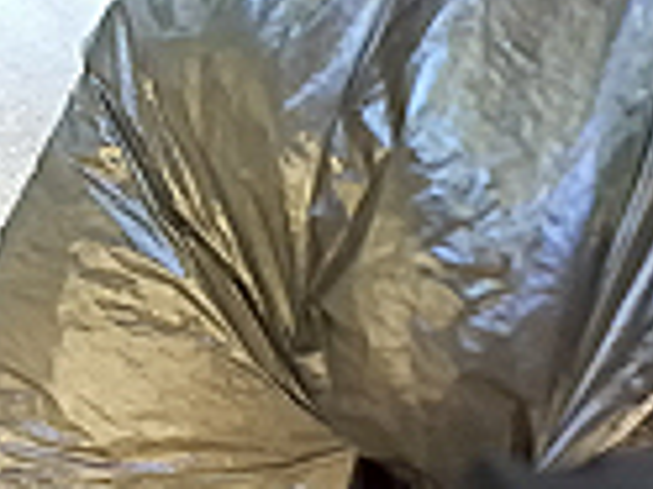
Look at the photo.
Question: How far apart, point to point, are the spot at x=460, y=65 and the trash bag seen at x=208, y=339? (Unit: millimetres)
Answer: 103 mm

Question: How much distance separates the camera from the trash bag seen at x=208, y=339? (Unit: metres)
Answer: 0.138 m

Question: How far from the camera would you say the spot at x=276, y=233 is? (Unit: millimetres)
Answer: 136 mm

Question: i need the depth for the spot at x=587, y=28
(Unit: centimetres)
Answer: 12.7 cm

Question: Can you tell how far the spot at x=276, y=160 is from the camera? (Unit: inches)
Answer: 5.2 in

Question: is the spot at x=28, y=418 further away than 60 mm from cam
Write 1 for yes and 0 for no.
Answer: 1

